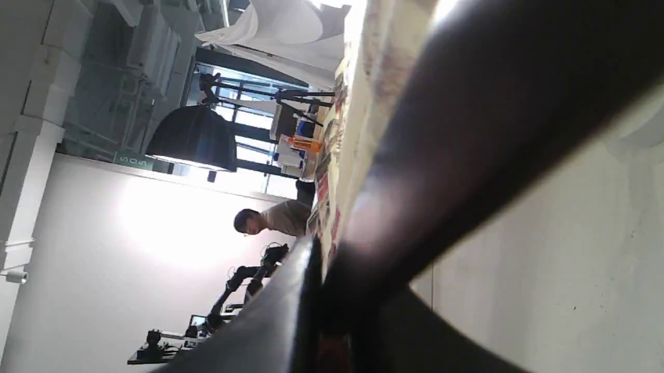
Operator: Which sits closer to the camera, the spot at pixel <563, 222> or the spot at pixel <265, 55>, in this frame?
Robot: the spot at pixel <563, 222>
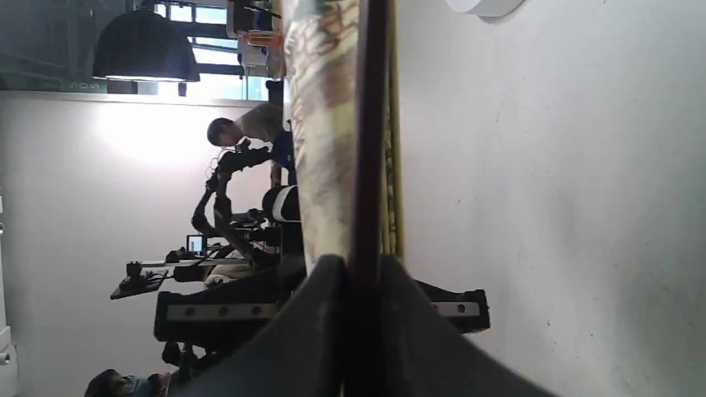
Operator: Which sits closer to the camera, the spot at pixel <541, 370> or the spot at pixel <85, 66>, in this frame?
Robot: the spot at pixel <541, 370>
